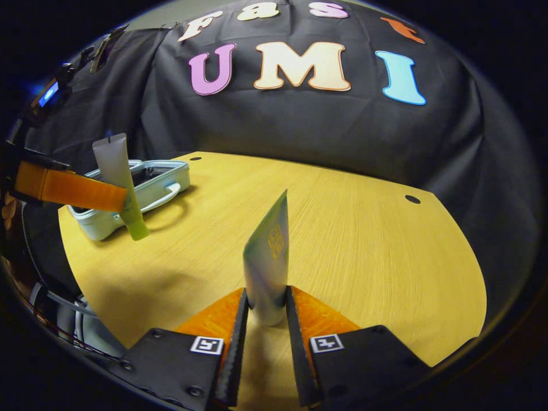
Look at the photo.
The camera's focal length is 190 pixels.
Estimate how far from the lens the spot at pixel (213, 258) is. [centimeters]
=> 25.5
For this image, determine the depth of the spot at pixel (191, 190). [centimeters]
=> 45.6
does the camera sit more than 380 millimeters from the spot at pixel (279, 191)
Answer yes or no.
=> yes
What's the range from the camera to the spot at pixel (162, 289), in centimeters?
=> 18.9
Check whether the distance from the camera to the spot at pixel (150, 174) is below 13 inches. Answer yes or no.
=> no
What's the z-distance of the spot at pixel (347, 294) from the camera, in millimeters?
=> 203
